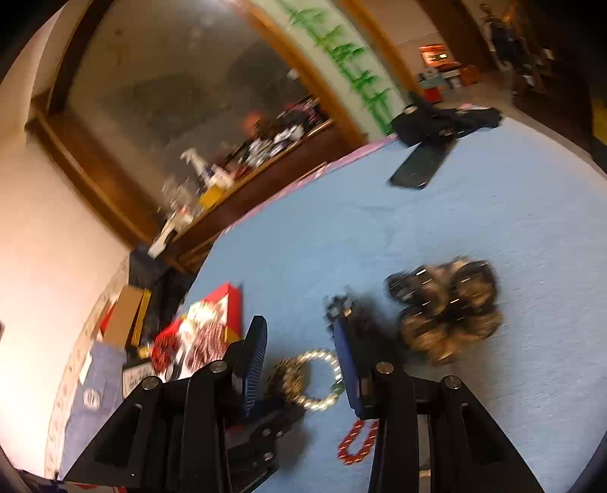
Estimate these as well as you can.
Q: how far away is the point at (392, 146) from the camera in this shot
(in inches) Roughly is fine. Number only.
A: 17
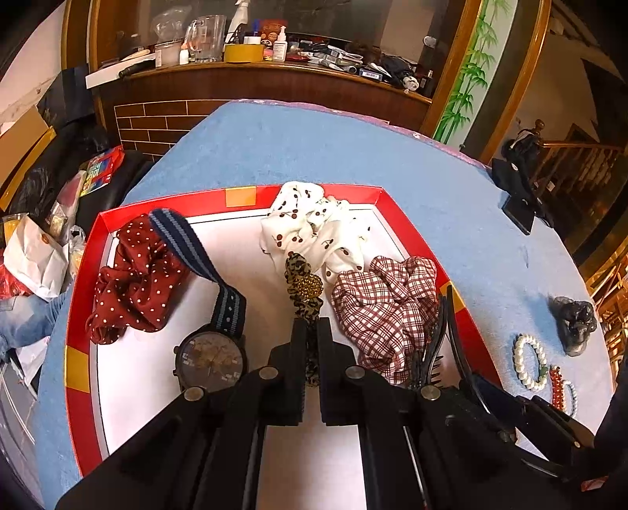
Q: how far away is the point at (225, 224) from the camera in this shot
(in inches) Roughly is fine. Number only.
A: 7
